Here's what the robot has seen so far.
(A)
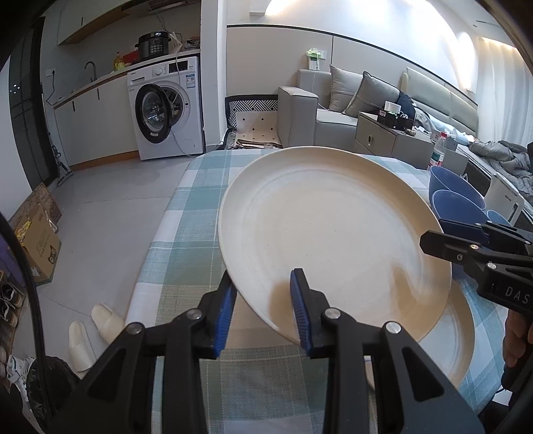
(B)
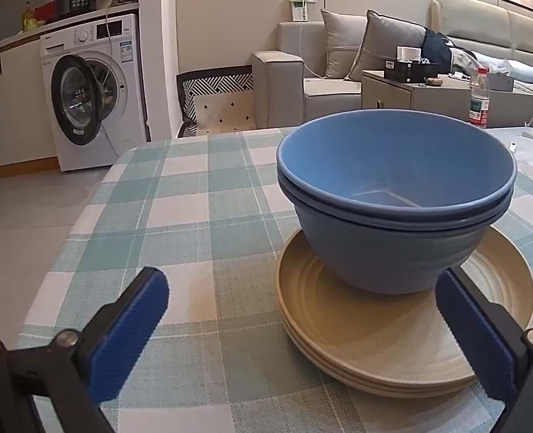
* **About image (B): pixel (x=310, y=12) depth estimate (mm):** 1872
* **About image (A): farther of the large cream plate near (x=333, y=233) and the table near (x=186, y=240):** table
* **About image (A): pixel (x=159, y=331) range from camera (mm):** 68
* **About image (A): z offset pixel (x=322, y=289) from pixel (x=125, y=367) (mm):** 89
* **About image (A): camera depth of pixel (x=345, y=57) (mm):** 1478
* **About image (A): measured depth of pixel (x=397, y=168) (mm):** 507
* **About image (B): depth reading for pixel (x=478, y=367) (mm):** 72
